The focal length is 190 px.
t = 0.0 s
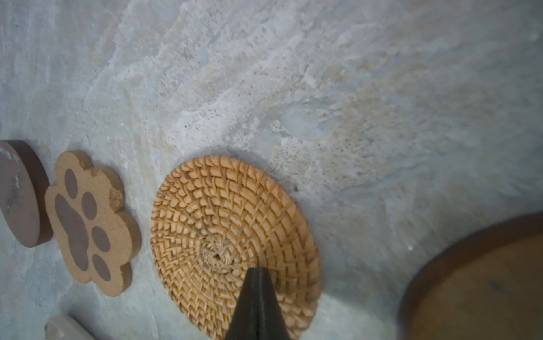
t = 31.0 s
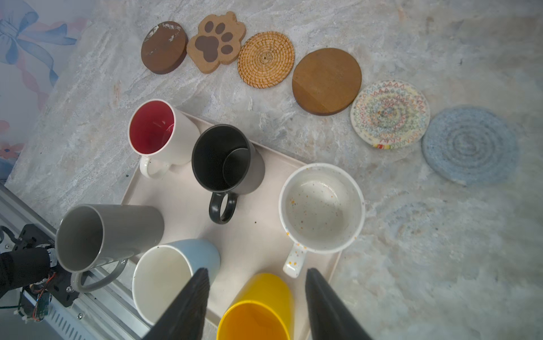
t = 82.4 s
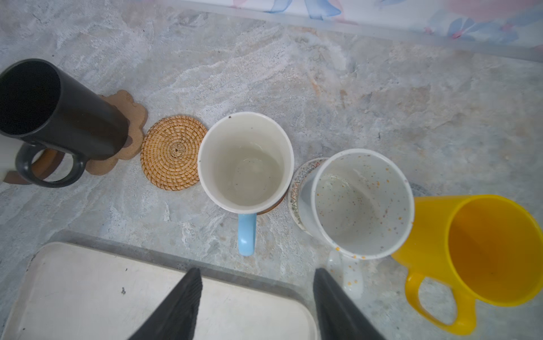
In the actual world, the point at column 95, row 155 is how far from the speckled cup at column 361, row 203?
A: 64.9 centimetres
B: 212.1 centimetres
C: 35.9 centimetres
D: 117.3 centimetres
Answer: C
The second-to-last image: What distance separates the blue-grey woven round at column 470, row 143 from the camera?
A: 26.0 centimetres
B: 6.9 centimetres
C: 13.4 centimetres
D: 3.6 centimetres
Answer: A
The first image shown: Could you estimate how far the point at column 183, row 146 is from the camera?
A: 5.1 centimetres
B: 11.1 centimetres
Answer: B
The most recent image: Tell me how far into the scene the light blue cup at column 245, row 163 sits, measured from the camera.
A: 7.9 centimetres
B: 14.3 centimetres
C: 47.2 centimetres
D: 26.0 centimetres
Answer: D
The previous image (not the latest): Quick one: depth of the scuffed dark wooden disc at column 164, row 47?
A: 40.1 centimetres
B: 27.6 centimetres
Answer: A
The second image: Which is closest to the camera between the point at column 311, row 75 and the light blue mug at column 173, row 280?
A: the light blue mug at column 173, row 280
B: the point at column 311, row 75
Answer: A
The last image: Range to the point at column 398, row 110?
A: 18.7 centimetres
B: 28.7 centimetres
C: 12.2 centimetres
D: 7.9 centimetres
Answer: B
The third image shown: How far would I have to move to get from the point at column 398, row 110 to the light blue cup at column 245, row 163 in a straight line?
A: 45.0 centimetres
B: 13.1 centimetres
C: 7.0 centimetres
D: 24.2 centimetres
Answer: D
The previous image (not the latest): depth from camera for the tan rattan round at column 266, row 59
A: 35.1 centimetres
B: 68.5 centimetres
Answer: A
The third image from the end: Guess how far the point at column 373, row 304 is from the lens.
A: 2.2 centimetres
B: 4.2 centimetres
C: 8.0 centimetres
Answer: C
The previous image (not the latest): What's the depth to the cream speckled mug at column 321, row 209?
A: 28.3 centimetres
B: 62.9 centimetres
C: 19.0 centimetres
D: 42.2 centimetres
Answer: A
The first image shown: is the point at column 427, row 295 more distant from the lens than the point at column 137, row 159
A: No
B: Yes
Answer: A
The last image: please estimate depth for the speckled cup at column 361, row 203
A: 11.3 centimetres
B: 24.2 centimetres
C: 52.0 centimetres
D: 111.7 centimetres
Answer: B
